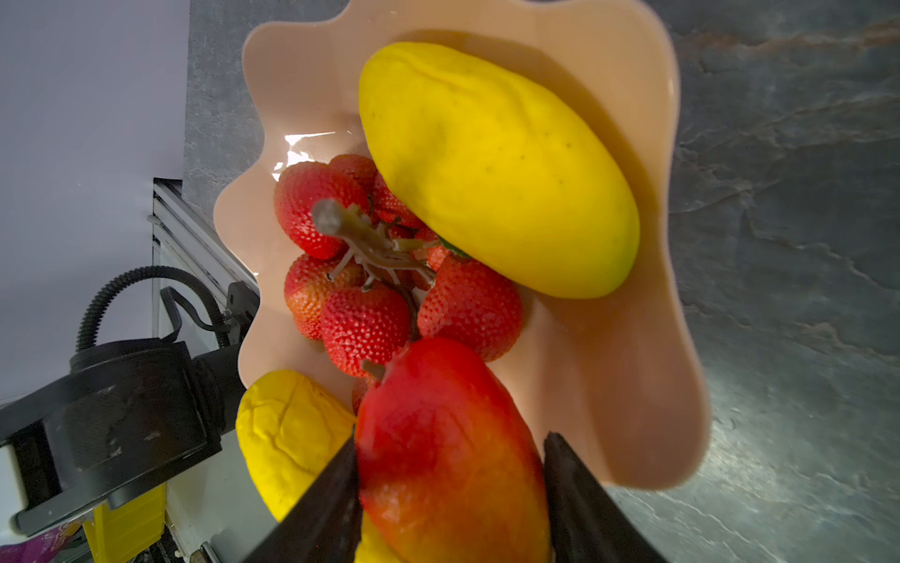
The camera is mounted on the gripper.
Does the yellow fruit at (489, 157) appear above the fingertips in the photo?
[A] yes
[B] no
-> A
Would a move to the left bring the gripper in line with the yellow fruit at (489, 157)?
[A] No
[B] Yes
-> A
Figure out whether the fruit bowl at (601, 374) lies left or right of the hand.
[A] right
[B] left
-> A
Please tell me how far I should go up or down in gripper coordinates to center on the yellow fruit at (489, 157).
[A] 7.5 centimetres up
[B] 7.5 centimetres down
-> A
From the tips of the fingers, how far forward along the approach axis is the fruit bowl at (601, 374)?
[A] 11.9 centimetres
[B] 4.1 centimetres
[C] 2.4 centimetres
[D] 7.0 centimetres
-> C
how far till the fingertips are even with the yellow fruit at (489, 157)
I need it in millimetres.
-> 25 millimetres
